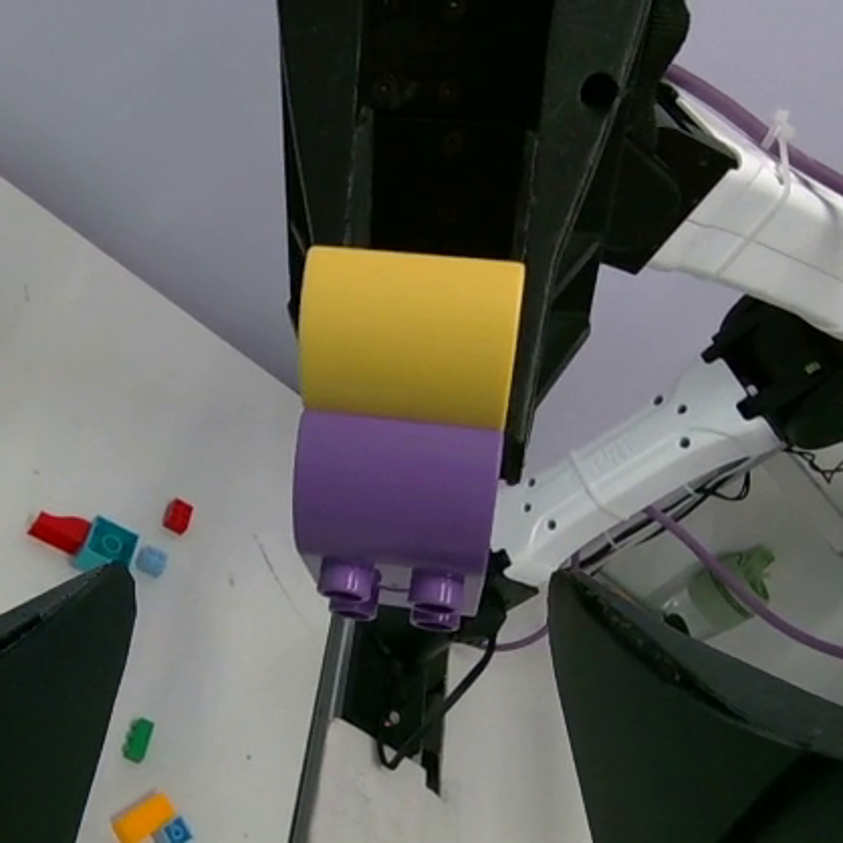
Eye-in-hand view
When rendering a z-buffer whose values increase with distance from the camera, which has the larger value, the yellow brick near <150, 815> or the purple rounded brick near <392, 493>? the yellow brick
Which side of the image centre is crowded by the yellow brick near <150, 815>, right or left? left
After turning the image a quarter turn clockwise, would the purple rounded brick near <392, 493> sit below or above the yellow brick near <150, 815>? below
